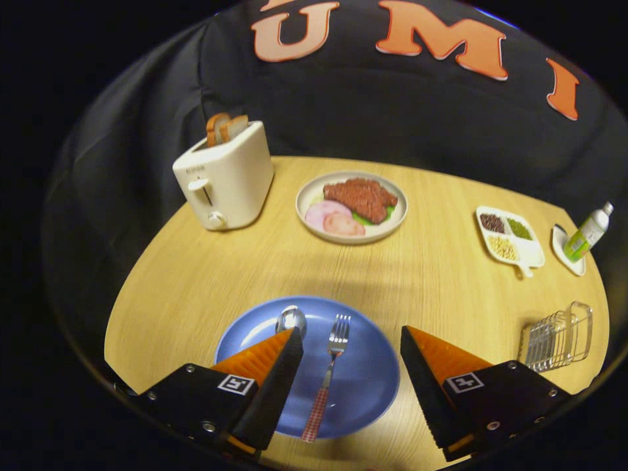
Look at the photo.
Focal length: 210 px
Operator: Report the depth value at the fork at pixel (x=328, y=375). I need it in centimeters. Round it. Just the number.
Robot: 19
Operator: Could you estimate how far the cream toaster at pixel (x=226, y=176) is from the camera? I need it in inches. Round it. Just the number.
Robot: 12
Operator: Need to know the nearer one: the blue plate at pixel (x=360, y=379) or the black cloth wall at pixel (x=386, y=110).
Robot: blue plate
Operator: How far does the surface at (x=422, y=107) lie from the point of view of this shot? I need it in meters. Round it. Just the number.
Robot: 0.40
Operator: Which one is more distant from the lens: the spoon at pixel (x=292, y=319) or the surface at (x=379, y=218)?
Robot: surface at (x=379, y=218)
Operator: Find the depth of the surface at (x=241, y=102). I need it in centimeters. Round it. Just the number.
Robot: 56
